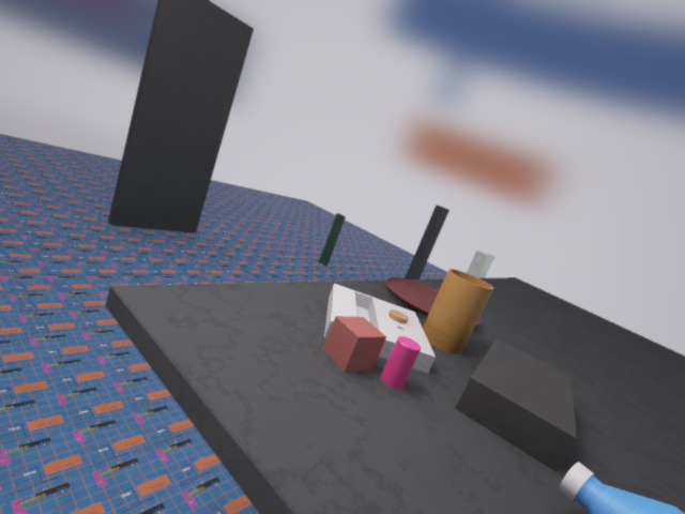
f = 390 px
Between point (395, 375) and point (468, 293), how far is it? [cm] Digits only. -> 21.2
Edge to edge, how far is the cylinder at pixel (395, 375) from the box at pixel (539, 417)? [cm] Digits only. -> 6.5
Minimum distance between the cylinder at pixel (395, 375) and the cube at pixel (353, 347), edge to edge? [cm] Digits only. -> 1.2
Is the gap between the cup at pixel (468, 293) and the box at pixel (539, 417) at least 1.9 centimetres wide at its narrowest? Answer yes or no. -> yes
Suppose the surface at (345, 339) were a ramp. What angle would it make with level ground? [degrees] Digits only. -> 90
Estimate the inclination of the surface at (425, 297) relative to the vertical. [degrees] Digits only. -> 89
